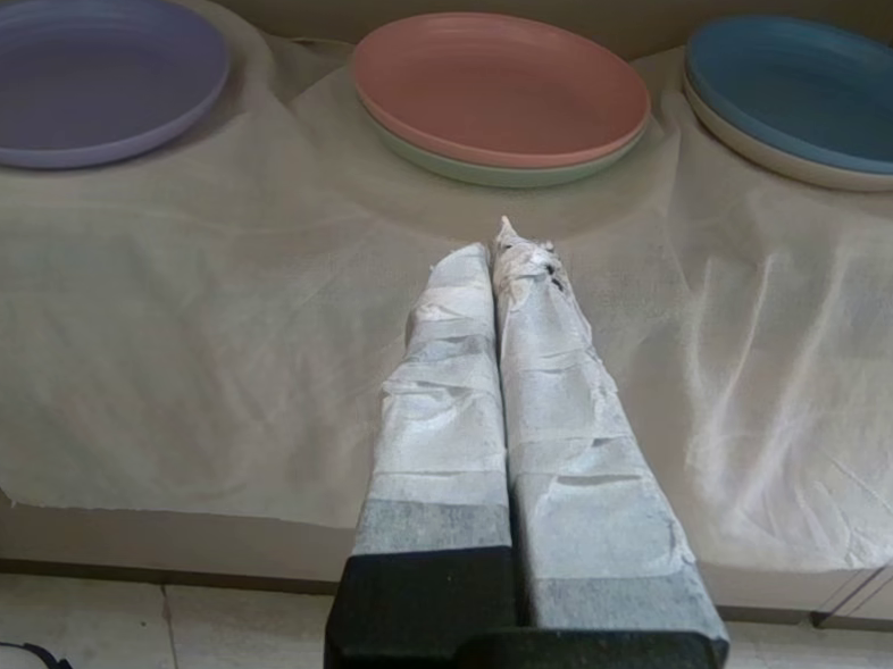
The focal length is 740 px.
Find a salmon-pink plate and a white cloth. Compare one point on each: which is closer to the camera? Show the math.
Salmon-pink plate: pixel (491, 86), depth ≈ 51.5 cm
White cloth: pixel (138, 311), depth ≈ 43.5 cm
Compare the depths: 43.5 < 51.5
Answer: white cloth
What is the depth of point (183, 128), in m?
0.444
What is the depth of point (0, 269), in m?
0.424
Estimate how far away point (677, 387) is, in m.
0.436
